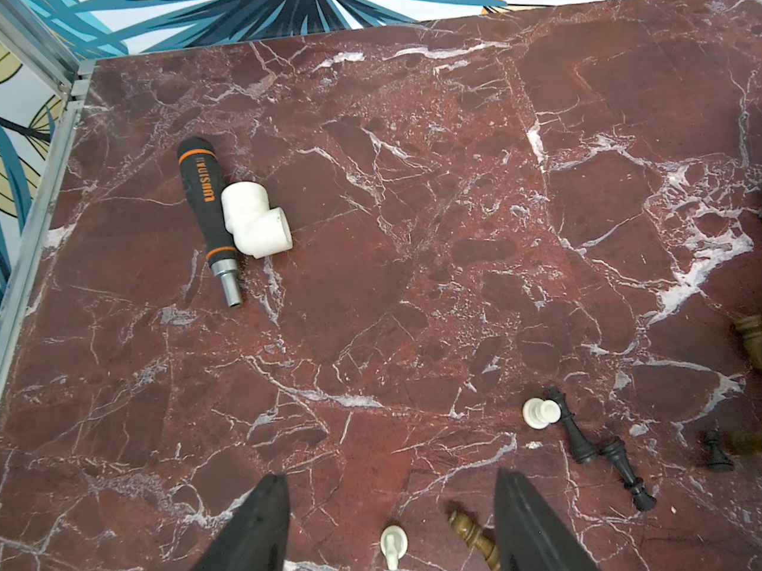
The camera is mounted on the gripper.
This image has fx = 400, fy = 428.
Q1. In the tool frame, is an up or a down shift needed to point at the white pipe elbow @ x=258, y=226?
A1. Move down.

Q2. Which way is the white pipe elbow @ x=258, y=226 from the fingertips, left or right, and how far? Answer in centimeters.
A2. Looks like 10.6 centimeters left.

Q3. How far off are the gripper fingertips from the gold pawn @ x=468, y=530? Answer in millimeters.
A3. Looks like 204 millimeters.

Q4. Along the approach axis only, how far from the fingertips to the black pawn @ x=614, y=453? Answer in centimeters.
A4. 11.9 centimeters ahead.

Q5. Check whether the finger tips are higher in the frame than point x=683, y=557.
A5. Yes.

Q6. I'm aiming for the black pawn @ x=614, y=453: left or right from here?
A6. That's right.

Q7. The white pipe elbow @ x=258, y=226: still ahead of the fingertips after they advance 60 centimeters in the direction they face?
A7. No.

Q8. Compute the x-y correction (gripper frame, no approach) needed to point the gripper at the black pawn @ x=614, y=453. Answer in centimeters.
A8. You'd move 14.9 centimeters right and 13.7 centimeters down.

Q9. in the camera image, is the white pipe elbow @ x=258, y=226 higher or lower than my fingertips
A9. The white pipe elbow @ x=258, y=226 is higher in the camera image.

